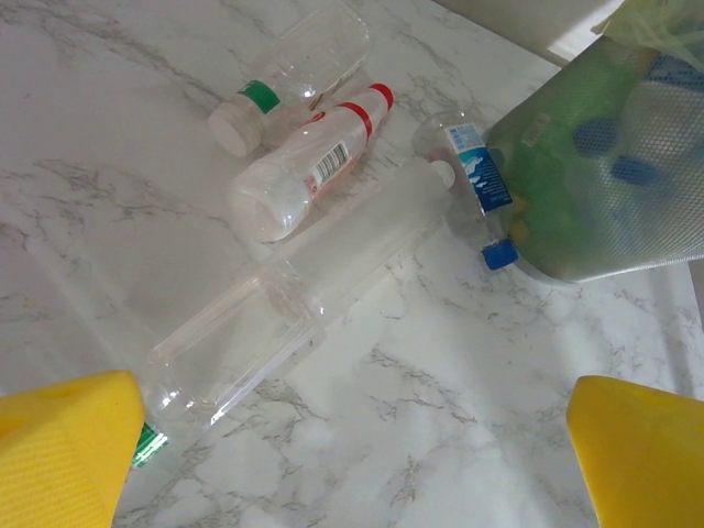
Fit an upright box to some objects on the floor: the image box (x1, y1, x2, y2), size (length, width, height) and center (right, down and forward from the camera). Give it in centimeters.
- clear plastic bottle: [229, 84, 393, 242]; [19.9, 5.1, 6.0]; [-2.3, -9.7, 36.2] cm

